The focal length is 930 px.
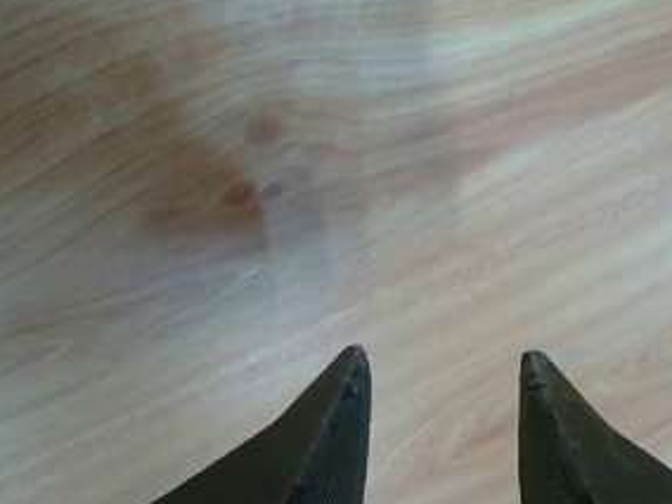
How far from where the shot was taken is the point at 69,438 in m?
0.158

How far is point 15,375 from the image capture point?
14.4 centimetres

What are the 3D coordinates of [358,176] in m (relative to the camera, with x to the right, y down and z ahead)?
(0.004, -0.012, 0.152)

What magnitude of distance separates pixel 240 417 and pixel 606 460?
91 millimetres

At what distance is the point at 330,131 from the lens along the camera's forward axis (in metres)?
0.144

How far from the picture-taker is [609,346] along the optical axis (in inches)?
8.95

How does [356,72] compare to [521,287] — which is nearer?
[356,72]

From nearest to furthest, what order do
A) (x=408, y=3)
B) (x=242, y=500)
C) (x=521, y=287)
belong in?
(x=242, y=500)
(x=408, y=3)
(x=521, y=287)

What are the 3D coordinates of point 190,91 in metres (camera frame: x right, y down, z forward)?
(-0.019, -0.022, 0.129)

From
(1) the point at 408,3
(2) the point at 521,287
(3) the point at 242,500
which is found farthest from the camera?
(2) the point at 521,287

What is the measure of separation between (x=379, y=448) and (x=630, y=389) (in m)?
0.083

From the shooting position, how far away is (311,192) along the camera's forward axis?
5.89 inches

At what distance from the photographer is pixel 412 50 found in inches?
5.59

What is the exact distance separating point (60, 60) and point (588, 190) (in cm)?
10.8

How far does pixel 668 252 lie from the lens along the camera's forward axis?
0.214 m

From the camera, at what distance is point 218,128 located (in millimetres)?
134

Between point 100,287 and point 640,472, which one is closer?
point 640,472

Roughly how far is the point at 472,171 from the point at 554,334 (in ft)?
0.207

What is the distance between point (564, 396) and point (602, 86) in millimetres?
70

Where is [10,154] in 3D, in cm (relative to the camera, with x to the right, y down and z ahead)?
(-4.1, -1.2, 12.2)

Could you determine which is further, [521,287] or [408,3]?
[521,287]

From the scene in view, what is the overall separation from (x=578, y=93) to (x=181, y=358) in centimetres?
8.5

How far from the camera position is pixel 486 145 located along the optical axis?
0.162 metres
